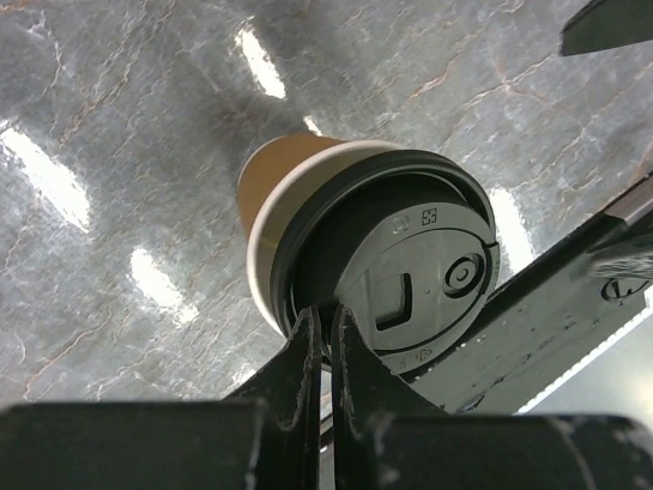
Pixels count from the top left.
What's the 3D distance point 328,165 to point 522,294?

10.4 inches

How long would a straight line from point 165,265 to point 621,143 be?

13.0 inches

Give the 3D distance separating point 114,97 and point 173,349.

5.5 inches

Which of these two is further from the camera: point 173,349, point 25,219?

point 173,349

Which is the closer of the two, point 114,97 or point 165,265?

point 114,97

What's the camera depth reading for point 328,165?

6.6 inches

